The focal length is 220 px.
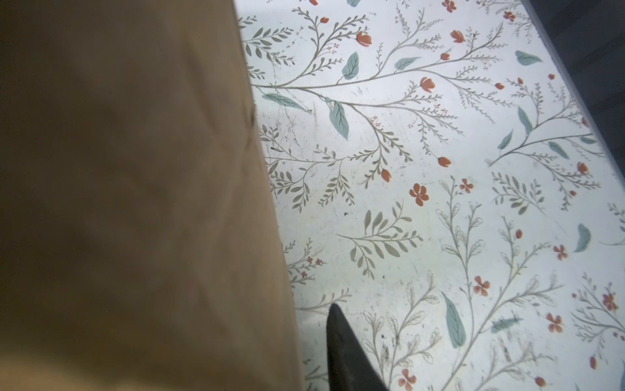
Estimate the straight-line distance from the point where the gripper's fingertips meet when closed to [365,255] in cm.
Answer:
8.6

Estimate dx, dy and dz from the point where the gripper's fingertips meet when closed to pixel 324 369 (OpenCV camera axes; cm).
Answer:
(1.7, 5.9, 4.9)

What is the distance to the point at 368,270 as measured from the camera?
0.16 metres

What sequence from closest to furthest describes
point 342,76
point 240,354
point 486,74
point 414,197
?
point 240,354
point 414,197
point 342,76
point 486,74

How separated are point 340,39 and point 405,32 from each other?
7.2 centimetres

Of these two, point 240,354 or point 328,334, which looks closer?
point 328,334

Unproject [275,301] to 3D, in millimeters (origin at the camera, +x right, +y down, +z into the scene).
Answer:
(-17, 69, 144)

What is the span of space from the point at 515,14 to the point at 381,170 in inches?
10.16

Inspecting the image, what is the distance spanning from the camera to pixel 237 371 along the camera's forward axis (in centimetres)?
12.2

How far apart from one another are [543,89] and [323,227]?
10.77 inches

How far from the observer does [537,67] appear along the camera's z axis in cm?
23.5

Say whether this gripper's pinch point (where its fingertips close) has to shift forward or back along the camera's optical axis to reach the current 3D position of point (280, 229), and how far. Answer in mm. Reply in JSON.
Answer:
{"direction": "forward", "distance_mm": 68}

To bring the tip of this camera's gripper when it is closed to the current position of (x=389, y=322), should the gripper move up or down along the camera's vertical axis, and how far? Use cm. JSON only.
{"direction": "down", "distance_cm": 3.7}

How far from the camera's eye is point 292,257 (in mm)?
158

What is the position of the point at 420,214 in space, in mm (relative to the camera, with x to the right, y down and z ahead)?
(97, 18, 178)

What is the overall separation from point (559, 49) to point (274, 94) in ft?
1.22

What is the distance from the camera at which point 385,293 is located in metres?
0.16

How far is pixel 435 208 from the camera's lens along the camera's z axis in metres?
0.18

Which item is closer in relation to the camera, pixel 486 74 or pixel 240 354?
pixel 240 354

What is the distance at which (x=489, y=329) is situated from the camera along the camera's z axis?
0.16m

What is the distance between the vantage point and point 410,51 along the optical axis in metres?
0.22

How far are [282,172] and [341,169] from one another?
48mm

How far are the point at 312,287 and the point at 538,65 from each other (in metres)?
0.32

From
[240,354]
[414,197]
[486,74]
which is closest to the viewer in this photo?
[240,354]

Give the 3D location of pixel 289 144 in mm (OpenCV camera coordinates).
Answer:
(-9, -35, 179)

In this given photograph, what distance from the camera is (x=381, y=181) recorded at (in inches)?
7.12

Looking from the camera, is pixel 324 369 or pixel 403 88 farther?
pixel 403 88
